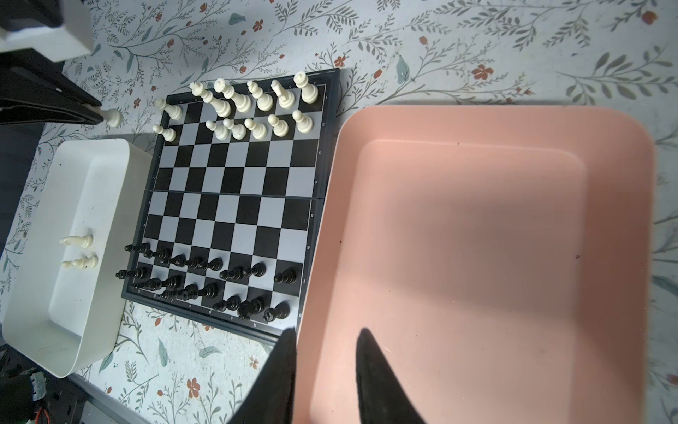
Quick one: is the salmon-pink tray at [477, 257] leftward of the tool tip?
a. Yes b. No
b

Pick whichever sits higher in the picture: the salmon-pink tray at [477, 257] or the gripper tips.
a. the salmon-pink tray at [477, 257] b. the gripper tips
a

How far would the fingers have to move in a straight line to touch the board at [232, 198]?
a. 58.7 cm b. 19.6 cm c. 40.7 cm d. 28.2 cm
b

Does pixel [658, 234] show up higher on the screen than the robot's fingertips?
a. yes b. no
a

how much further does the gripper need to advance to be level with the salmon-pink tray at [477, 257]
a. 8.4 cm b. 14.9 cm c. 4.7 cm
a

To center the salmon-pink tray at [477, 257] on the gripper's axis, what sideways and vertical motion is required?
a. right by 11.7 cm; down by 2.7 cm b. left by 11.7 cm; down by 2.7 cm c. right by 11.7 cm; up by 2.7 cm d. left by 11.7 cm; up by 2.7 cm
a

